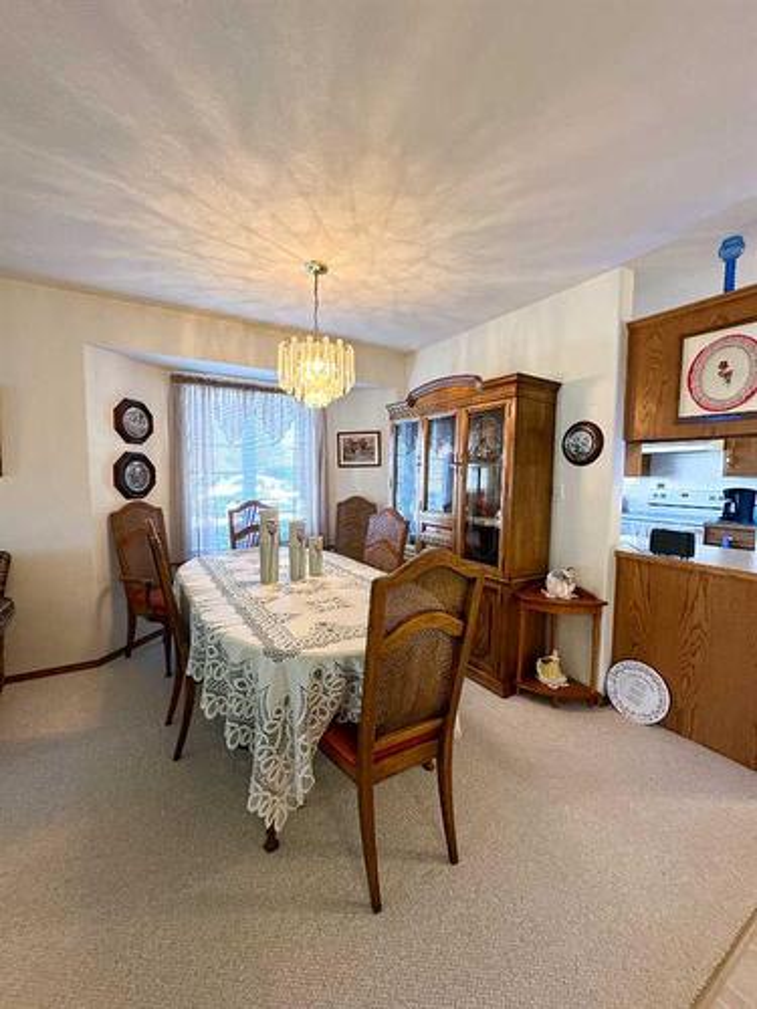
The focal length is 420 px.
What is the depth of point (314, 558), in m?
2.384
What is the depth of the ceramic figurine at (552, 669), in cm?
262.3
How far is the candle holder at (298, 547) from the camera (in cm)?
229.9
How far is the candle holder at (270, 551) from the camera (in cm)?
218.8
